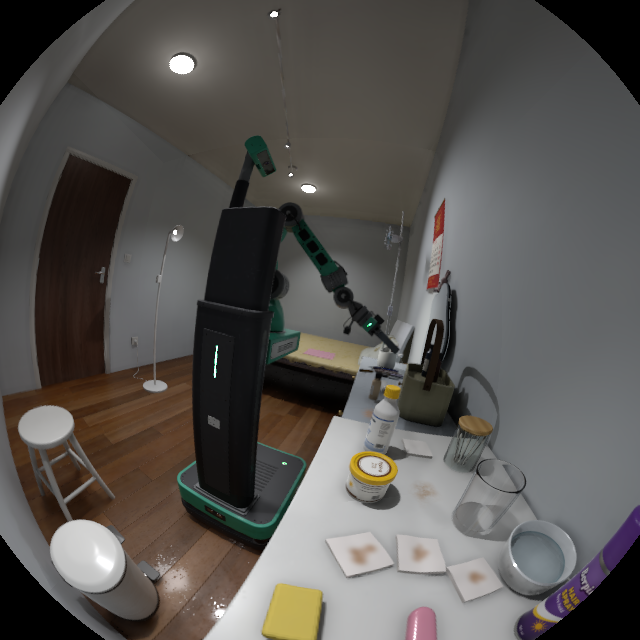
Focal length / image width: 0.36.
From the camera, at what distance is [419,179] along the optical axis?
2067mm

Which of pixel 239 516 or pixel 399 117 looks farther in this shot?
pixel 399 117

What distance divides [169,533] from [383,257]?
13.434 feet

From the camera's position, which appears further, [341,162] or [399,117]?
[341,162]

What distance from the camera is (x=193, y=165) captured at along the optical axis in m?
2.171

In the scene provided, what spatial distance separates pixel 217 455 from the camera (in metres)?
0.618

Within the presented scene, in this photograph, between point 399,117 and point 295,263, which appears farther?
point 295,263

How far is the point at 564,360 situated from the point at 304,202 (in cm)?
378.8

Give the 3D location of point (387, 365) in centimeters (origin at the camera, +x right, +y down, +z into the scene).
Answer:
(37.9, 25.6, 125.0)

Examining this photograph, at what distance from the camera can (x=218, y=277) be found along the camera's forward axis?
23.70 inches

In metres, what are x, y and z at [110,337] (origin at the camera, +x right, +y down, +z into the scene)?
(-2.134, 0.178, 1.679)

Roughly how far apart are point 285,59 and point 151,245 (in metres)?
2.207

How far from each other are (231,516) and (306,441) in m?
1.061

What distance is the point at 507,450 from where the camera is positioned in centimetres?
32.2

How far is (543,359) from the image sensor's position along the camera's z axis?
0.295m

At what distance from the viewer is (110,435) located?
94.5 centimetres

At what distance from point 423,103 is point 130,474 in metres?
2.953

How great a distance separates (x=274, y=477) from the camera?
2.859 feet

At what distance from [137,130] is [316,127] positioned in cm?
184.3

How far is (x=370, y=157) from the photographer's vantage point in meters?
1.901

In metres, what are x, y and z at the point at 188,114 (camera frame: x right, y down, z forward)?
(-1.206, -1.884, 1.280)

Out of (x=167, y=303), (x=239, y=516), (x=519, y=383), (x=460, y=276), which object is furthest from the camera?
(x=167, y=303)

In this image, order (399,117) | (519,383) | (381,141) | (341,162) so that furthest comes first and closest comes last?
1. (341,162)
2. (381,141)
3. (399,117)
4. (519,383)
